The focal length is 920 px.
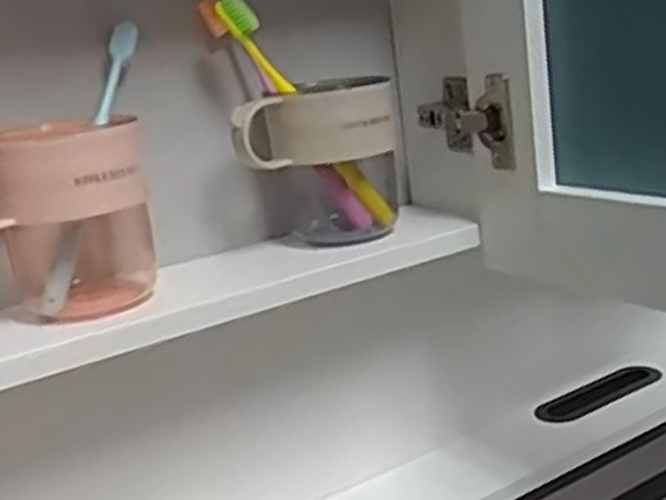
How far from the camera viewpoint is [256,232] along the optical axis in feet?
2.060

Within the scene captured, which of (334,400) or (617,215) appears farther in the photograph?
(334,400)

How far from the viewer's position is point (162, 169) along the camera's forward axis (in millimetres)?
592

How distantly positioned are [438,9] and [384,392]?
11.17 inches

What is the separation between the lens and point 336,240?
2.015ft

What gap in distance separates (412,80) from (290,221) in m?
0.138

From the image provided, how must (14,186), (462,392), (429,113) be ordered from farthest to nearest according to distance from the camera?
(462,392) → (429,113) → (14,186)

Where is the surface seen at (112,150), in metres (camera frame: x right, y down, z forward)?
(-0.117, -0.053, 0.492)

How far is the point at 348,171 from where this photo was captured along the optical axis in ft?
1.935

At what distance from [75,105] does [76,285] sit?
11.2cm

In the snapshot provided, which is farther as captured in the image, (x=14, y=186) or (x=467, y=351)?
(x=467, y=351)

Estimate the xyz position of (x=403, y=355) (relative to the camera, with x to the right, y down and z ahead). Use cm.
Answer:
(5.3, 7.9, 69.2)

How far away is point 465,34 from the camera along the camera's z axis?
57.9 centimetres

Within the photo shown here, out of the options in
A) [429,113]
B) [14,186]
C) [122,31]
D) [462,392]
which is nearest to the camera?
[14,186]

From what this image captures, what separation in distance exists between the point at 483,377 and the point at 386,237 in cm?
15.8

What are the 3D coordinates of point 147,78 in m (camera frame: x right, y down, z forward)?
(-0.116, -0.107, 0.580)

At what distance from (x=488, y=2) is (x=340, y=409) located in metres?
0.321

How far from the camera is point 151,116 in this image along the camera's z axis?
58.5 centimetres

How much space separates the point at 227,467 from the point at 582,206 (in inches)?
13.31

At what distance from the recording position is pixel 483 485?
0.688m

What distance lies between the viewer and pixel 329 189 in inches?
23.71

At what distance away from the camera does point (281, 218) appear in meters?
0.622

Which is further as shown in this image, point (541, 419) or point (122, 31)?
point (541, 419)
